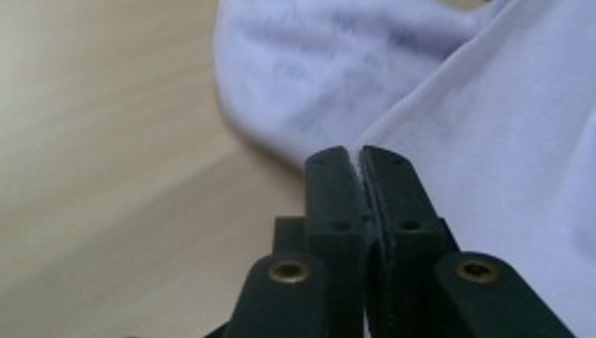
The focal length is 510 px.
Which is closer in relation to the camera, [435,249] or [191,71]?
[435,249]

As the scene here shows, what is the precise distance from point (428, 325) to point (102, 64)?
271 millimetres

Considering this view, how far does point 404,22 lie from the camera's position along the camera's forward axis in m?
0.403

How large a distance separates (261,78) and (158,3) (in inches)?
4.14

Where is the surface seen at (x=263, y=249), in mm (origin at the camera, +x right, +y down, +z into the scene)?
(-16, 37, 236)

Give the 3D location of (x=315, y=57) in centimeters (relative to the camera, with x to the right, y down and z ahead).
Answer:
(1.3, -8.0, 36.2)

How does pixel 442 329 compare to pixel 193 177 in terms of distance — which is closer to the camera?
pixel 442 329

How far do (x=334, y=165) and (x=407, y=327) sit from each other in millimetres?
34

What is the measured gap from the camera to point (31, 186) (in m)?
0.224

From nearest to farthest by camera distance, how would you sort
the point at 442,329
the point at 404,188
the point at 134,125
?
1. the point at 442,329
2. the point at 404,188
3. the point at 134,125

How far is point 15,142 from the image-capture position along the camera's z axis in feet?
0.783

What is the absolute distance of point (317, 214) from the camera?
83 mm

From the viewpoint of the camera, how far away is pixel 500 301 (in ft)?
0.206

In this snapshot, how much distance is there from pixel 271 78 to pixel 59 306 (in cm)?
18.7

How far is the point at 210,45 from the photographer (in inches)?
13.46

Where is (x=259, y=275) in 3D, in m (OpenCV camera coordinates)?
(-0.005, 0.015, 0.070)

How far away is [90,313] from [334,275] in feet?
0.484

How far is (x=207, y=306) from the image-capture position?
0.687 feet

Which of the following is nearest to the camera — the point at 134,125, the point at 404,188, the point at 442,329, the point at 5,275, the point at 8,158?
the point at 442,329

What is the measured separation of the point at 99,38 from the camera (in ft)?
1.026

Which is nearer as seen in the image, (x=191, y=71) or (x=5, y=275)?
(x=5, y=275)

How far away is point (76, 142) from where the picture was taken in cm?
25.0

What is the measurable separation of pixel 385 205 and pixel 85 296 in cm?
15.5
